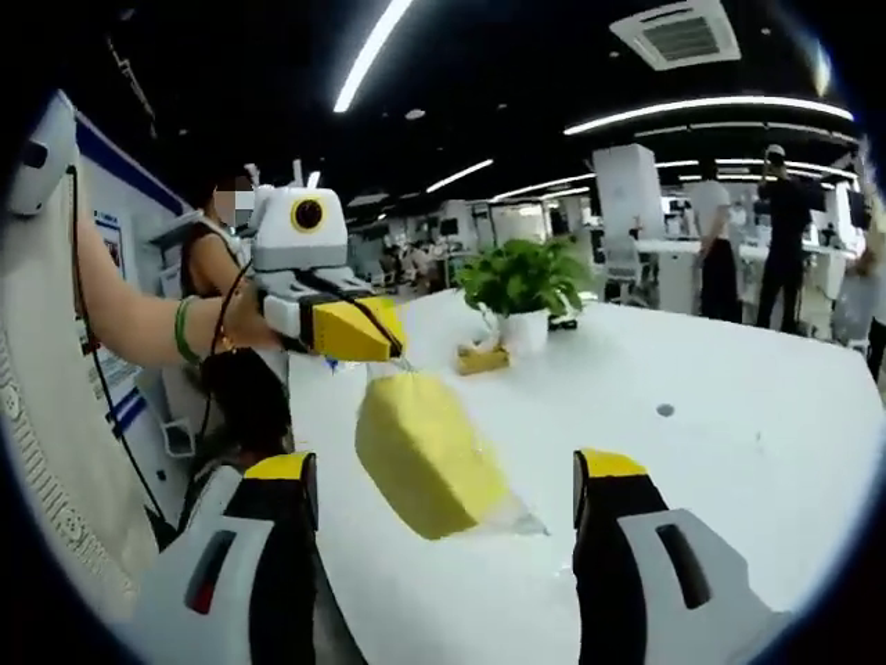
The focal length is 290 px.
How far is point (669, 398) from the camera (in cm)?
44.9
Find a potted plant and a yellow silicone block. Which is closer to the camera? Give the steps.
Potted plant: at (523, 280), depth ≈ 71.1 cm
Yellow silicone block: at (422, 453), depth ≈ 12.1 cm
Comparison: 12.1 < 71.1
Closer to the camera: yellow silicone block
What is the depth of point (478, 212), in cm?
579.3
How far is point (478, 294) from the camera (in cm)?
80.7
